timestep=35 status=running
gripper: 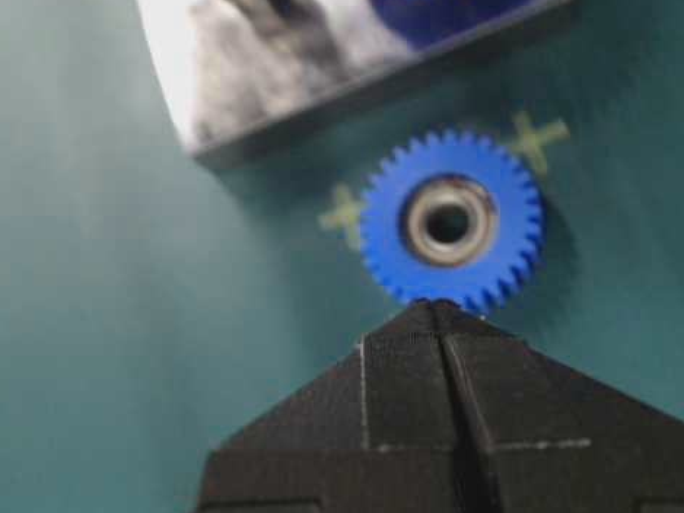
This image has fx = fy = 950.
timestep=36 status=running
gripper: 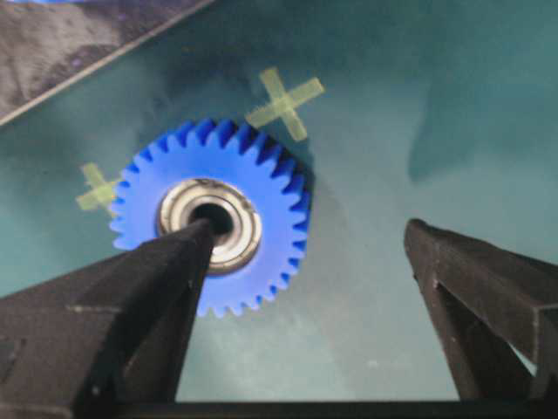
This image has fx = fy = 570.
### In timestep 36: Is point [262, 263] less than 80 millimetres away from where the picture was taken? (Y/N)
N.

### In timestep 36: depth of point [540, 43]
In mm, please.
The camera is 164 millimetres from point [540, 43].

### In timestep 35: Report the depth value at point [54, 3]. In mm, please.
Roughly 395 millimetres from the viewpoint.

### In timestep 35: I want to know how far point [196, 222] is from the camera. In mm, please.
Looks like 357 millimetres.

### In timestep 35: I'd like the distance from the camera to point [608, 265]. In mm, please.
I'd estimate 314 millimetres.

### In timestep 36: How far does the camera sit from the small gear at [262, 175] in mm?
The camera is 168 millimetres from the small gear at [262, 175].

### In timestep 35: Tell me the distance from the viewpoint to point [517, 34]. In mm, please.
Depth: 330 millimetres.

